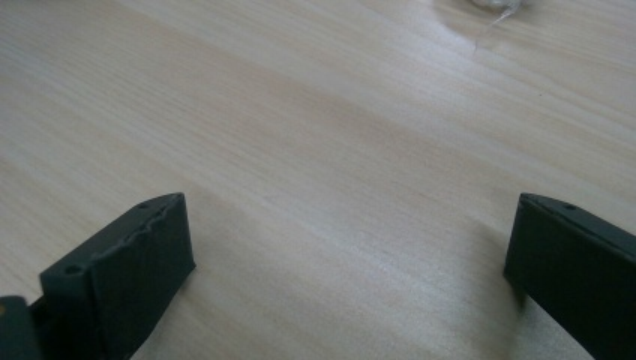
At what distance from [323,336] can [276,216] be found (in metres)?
0.038

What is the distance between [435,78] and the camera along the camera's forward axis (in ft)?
0.434

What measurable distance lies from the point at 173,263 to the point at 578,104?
0.503ft

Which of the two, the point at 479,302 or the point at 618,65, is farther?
the point at 618,65

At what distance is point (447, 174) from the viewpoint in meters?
0.113

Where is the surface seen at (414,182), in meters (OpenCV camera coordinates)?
(0.033, 0.001, 0.112)

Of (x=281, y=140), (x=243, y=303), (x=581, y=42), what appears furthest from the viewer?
(x=581, y=42)

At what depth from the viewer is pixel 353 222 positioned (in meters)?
0.106

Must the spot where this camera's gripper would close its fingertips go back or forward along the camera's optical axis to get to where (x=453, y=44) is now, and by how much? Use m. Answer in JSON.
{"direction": "forward", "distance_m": 0.029}

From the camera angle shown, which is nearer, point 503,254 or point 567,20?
point 503,254

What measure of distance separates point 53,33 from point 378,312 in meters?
0.177

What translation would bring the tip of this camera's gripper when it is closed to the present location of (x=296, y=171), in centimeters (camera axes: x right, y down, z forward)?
(-1.6, -0.9, 0.1)

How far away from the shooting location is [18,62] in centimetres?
13.6

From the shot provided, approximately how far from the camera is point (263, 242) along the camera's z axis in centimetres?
10.3

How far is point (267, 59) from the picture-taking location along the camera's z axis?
13.7 centimetres

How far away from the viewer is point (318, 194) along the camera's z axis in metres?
0.110

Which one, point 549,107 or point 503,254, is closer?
point 503,254

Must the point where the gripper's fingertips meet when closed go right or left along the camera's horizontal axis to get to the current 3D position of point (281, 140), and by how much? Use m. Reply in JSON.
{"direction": "left", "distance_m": 0.022}

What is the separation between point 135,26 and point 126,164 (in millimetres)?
73

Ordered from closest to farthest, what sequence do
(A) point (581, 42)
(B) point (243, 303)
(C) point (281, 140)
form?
(B) point (243, 303)
(C) point (281, 140)
(A) point (581, 42)

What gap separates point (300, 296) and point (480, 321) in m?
0.052

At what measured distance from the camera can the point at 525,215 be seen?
77 mm

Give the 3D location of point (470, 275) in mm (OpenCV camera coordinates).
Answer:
(46, 29, 98)

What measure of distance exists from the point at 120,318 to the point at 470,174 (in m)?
0.108

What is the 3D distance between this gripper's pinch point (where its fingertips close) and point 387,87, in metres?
0.051

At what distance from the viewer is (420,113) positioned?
0.125 m

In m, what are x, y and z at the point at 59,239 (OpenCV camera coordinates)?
(-0.082, 0.019, 0.103)
